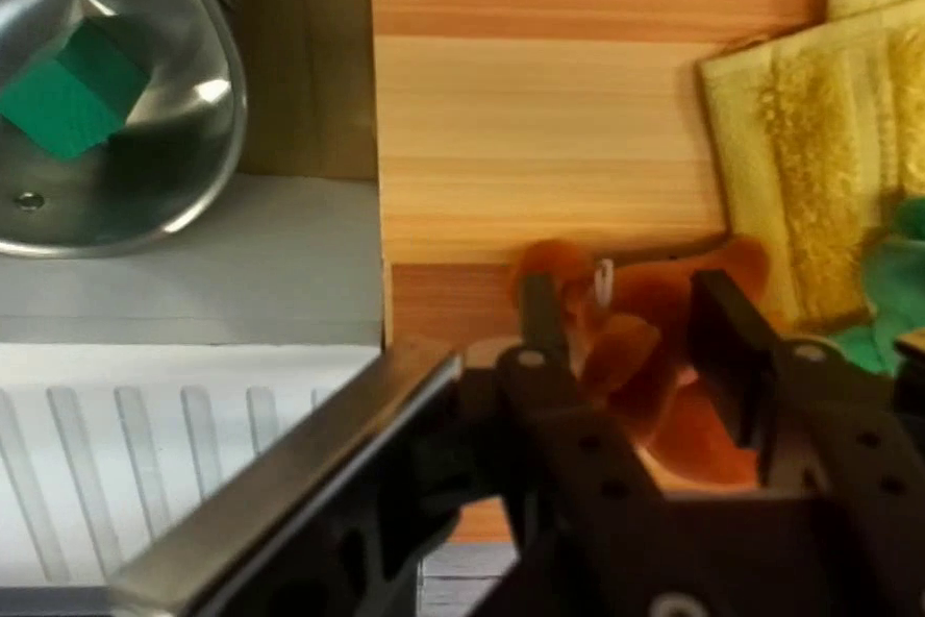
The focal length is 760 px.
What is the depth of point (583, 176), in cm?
18.8
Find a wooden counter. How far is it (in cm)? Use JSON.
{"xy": [552, 105], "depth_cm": 17.9}
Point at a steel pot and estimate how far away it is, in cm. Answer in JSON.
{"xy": [236, 105], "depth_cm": 21.6}
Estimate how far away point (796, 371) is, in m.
0.13
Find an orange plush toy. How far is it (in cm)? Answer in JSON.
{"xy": [702, 440], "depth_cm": 16.5}
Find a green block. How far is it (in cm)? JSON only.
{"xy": [68, 90], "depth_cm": 23.2}
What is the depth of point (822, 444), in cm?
10.4
